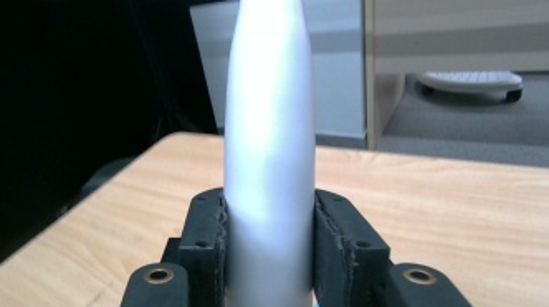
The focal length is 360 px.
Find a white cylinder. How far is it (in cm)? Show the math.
Pixel: (268, 126)
Edges: (226, 195), (313, 197)
Size in the image = √((313 − 226)² + (197 − 195)²) = 87 px
Real size ≈ 2.2 cm
Depth = focal length × real size / size in the image = 360 × 2.2 / 87 = 9.1 cm
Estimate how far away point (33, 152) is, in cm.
90.5
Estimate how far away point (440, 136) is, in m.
1.420
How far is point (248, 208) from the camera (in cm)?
8.9
